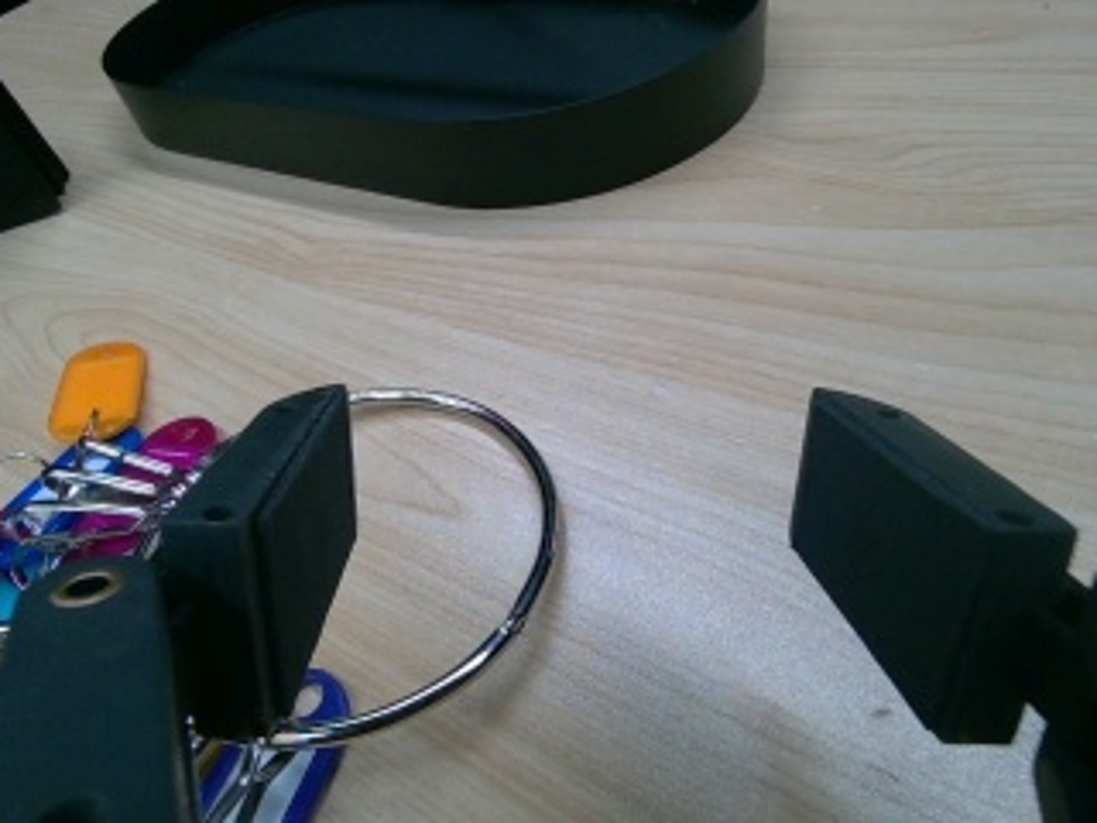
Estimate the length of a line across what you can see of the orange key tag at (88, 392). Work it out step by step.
Real size ≈ 2.3 cm
Endpoints: (59, 392), (142, 392)
Size in the image = 142 − 59 = 83 px
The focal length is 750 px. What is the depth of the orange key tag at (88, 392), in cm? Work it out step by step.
Distance = focal length × real size / size in the image = 750 × 2.3 / 83 = 20.8 cm
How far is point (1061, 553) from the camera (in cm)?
6.6
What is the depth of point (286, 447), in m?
0.082
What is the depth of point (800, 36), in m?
0.268
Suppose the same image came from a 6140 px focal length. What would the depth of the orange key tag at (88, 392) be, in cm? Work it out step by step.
Distance = focal length × real size / size in the image = 6140 × 2.3 / 83 = 170.1 cm
